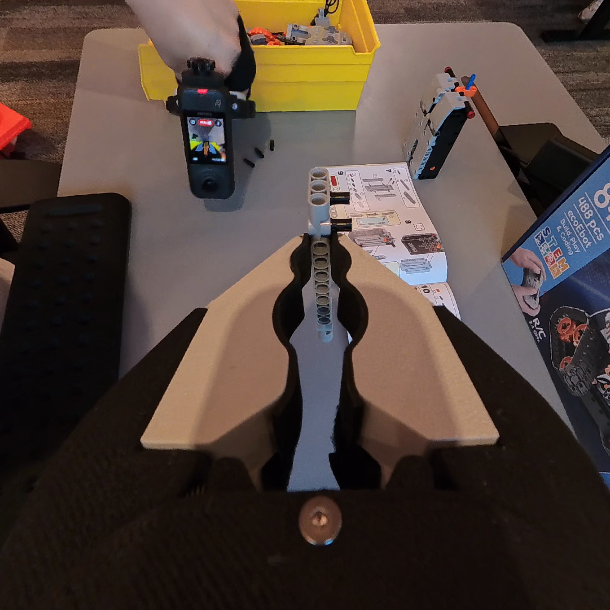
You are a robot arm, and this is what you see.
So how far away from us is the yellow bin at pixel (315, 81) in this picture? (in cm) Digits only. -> 44.4
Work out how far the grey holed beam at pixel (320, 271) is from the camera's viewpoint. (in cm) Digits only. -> 14.2
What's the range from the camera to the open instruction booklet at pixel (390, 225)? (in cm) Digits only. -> 41.3
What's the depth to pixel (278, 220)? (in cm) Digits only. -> 42.6
